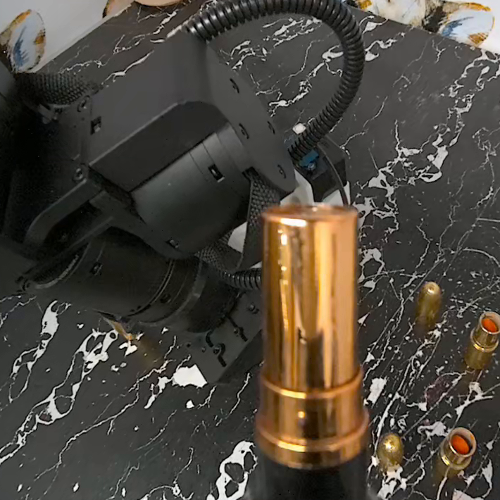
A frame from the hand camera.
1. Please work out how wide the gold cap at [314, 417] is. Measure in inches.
0.6 in.
